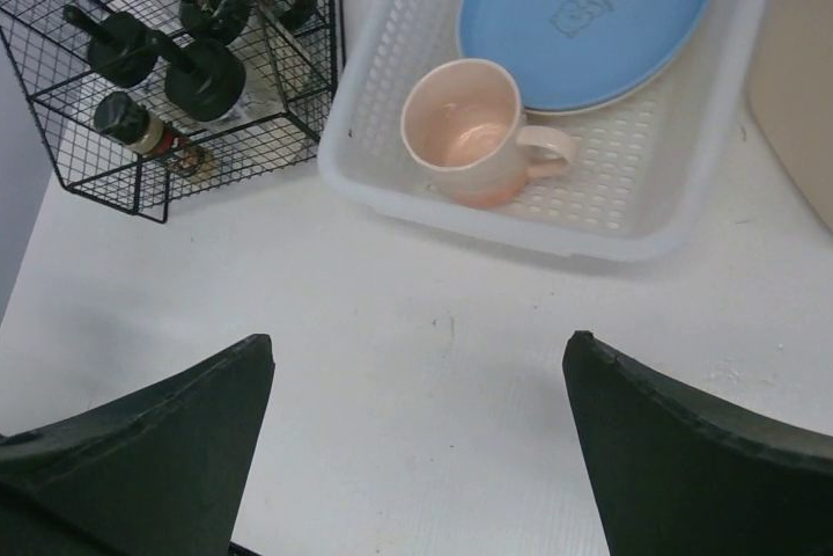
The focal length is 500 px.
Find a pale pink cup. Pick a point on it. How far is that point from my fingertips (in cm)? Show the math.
Where the fingertips would meet: pixel (418, 342), depth: about 14.9 cm
Pale pink cup: pixel (471, 92), depth: about 39.4 cm
Forward = object depth - fingertip depth = 39.4 - 14.9 = 24.5 cm
Right of the fingertips: about 4.0 cm
Down from the fingertips: about -16.8 cm
Straight-line distance = sqrt(forward^2 + right^2 + down^2) = sqrt(24.5^2 + 4.0^2 + (-16.8)^2) = 30.0 cm
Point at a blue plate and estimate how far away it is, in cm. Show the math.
Position in the image: (580, 49)
Edge pixels: (464, 56), (675, 56)
Apparent size = 675 - 464 = 211 px
True size: about 17.0 cm
Depth = focal length * true size / apparent size = 500 * 17.0 / 211 = 40.3 cm
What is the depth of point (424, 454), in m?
0.408
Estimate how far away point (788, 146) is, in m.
0.350
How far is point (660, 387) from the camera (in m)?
0.099
